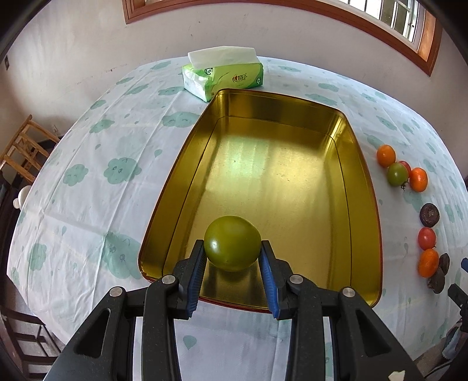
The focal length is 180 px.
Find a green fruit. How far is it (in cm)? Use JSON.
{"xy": [233, 241], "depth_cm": 10.1}
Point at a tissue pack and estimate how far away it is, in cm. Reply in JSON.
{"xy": [213, 69], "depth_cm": 24.1}
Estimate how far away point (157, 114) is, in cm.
26.5
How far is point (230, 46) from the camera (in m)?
0.24
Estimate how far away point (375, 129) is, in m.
0.26
